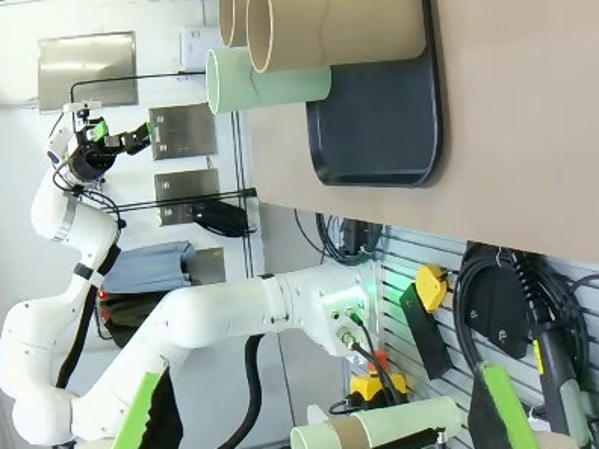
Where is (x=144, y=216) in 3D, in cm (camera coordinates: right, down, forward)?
(-122.3, -6.1, 420.6)

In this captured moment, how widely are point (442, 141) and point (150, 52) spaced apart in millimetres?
4133

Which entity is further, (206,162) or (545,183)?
(206,162)

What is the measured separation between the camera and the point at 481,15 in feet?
1.37

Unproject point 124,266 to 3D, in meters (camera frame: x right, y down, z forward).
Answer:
(-1.333, 0.320, 4.027)

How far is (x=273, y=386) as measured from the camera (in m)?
4.68

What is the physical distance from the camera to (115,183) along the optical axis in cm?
411.2

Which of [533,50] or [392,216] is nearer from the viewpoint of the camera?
[533,50]

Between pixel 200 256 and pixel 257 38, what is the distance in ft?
13.10

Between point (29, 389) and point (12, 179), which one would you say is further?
point (12, 179)

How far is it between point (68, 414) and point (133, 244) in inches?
134.99

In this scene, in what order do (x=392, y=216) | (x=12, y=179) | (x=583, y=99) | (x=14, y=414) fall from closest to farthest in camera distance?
(x=583, y=99) < (x=392, y=216) < (x=14, y=414) < (x=12, y=179)

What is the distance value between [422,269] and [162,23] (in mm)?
4011

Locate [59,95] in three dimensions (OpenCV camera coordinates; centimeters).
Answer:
(-188.4, -100.9, 394.3)

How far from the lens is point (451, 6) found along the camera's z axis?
1.482 feet

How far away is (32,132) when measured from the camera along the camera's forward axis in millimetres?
3882

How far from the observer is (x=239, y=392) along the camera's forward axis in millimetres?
4461

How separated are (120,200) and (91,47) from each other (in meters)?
1.25

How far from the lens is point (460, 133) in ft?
1.54

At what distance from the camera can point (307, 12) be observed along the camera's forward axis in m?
0.44

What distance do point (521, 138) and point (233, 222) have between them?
4.02m

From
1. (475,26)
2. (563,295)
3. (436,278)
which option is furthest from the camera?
(436,278)

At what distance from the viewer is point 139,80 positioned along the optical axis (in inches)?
163.00
